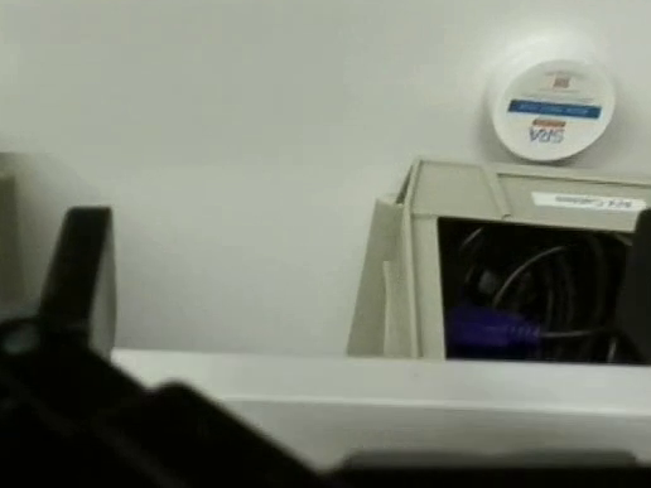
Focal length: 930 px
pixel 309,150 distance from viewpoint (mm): 577
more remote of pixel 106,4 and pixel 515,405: pixel 106,4
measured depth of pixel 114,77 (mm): 544
